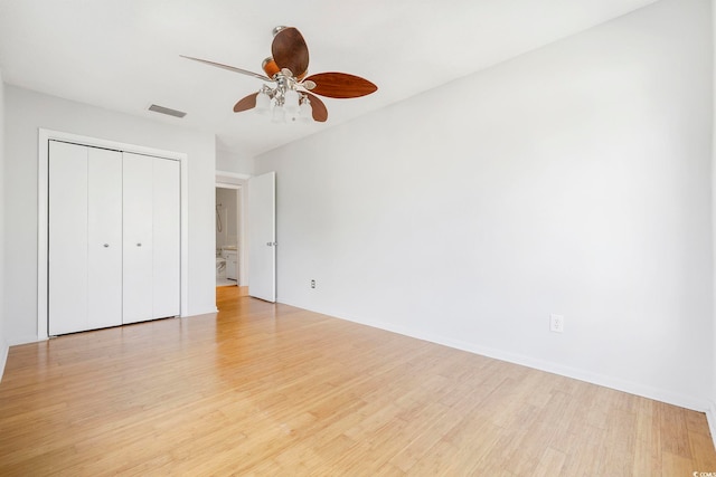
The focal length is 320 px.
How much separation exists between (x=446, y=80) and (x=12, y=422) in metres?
3.84

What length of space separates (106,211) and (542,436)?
14.2ft

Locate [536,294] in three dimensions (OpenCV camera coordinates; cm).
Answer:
(138, 43, 250)

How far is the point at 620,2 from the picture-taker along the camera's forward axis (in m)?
2.01

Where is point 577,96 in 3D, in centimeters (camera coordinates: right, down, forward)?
(156, -101, 229)

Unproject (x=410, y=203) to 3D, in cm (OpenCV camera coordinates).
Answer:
(53, -35, 330)

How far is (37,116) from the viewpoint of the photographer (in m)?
3.12

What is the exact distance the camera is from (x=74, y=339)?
3.21 metres

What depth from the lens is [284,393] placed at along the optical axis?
83.4 inches

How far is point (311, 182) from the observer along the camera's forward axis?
4.42 metres

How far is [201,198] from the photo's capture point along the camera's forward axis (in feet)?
13.8

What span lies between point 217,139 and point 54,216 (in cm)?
210

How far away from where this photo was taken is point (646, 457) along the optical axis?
60.2 inches

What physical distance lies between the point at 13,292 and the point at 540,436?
438 cm

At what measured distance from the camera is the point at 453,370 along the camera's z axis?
248 centimetres

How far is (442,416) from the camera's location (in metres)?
1.86

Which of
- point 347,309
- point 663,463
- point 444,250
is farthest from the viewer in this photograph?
point 347,309

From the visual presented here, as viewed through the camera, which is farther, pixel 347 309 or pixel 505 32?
pixel 347 309

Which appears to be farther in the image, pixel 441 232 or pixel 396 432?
pixel 441 232

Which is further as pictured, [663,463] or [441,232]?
[441,232]

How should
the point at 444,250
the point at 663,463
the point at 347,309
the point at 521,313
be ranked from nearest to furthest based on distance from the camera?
the point at 663,463 → the point at 521,313 → the point at 444,250 → the point at 347,309

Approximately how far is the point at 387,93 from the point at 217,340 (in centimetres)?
295

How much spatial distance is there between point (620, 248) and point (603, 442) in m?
1.20
